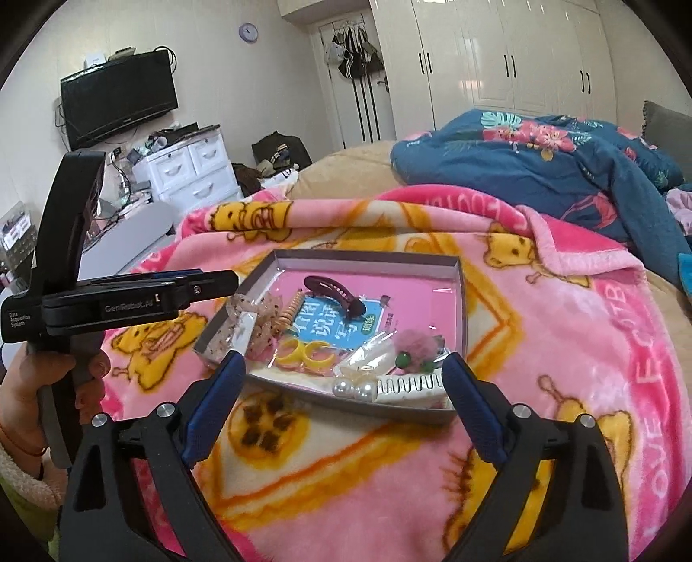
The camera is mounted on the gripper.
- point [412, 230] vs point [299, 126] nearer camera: Point [412, 230]
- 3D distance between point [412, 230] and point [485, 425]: 17.0 inches
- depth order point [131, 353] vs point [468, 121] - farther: Point [468, 121]
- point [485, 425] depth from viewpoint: 2.8 inches
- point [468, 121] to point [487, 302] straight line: 20.2 inches
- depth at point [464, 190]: 17.7 inches
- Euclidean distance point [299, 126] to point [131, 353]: 113.2 inches
